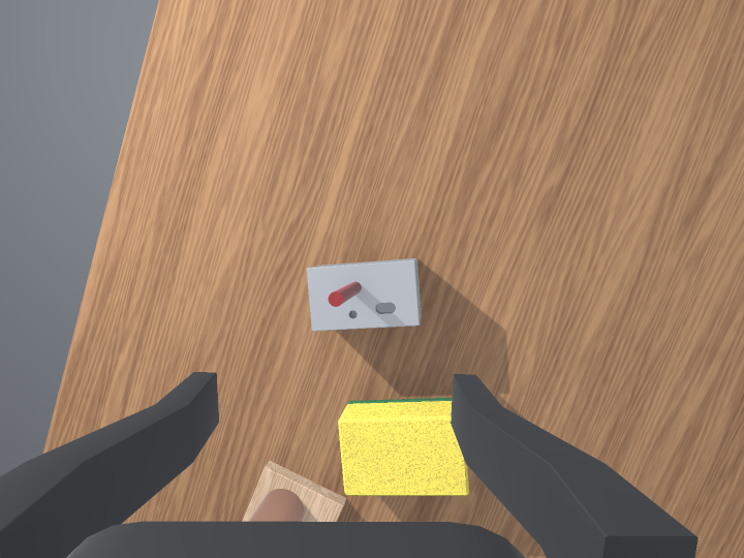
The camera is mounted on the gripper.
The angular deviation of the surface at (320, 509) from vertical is 90°.
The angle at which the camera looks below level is 80°.
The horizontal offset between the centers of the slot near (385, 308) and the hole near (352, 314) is 0.9 inches.
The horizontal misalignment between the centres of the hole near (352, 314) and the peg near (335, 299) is 0.7 inches.
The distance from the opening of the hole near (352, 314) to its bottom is 0.4 inches.
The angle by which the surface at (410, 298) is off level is 0°.
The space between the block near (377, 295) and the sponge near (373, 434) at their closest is 2.6 inches.
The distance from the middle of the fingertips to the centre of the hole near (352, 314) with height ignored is 0.9 inches.
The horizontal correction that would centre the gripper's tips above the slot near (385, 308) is 0.3 inches.
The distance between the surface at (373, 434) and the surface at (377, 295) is 3.9 inches.
